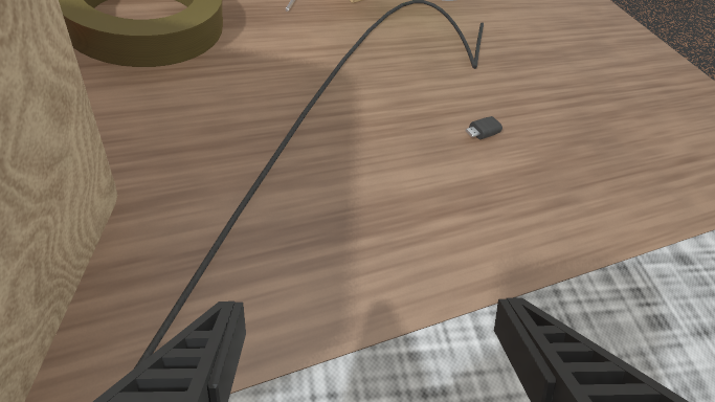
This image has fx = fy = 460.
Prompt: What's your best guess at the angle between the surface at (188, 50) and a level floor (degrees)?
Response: approximately 90 deg

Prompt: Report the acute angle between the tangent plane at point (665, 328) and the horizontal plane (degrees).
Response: approximately 0 deg

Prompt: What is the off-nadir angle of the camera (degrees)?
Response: approximately 40 deg

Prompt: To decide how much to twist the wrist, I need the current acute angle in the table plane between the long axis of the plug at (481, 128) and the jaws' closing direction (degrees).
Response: approximately 30 deg

